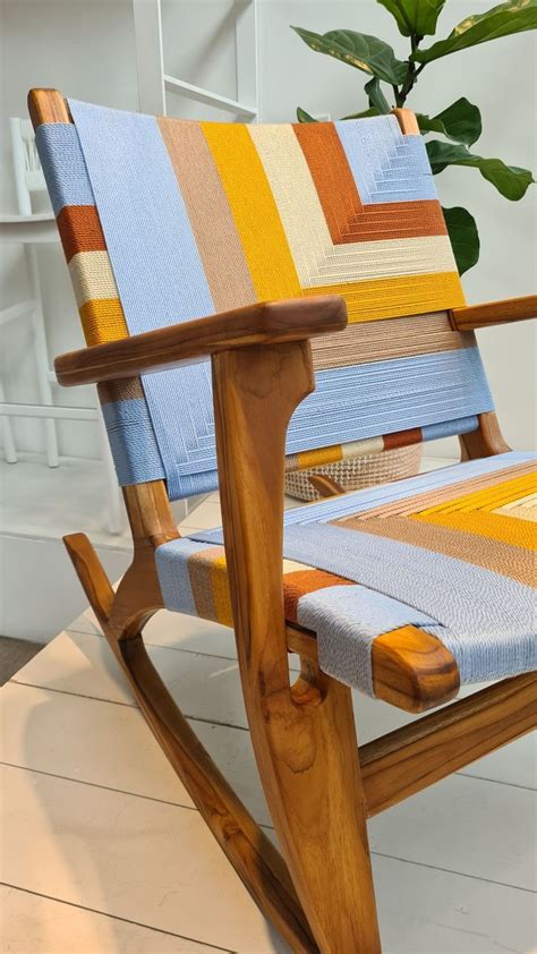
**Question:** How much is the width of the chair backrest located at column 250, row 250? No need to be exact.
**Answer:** 0.5 m

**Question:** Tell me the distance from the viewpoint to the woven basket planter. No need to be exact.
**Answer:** 2.4 m

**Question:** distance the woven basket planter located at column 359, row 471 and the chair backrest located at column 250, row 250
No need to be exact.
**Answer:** 0.9 m

